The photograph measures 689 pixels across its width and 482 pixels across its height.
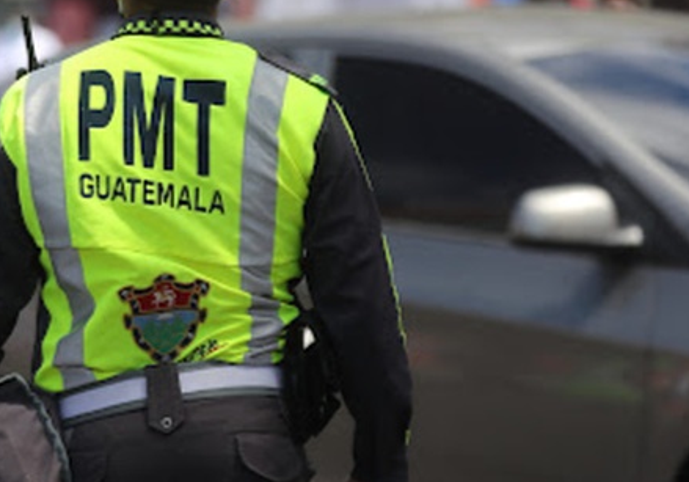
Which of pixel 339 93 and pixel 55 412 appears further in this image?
pixel 339 93

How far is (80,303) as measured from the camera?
4.31m

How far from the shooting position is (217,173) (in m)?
4.33

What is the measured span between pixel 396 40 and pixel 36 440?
11.6ft

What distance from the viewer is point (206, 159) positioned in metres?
4.33

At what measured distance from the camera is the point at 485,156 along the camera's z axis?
7404mm

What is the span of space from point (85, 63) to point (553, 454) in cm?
286

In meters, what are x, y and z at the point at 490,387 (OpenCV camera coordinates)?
(0.34, 0.34, 7.10)

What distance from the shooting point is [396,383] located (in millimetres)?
4356

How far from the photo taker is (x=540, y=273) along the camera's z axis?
7107mm

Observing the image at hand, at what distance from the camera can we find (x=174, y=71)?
4366mm

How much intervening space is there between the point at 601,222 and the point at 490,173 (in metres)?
0.53

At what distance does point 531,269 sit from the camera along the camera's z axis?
713 centimetres

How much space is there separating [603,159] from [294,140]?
2.88 m

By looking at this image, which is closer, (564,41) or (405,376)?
(405,376)

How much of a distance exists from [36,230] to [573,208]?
2.78 meters

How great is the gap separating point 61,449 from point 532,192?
317 centimetres

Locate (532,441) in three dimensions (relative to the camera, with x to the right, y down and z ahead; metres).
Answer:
(0.44, 0.47, 7.05)

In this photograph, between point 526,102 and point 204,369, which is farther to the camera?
point 526,102

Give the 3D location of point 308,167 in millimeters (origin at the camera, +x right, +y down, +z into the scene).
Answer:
(-52, -106, 4340)

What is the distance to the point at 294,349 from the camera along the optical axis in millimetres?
4366
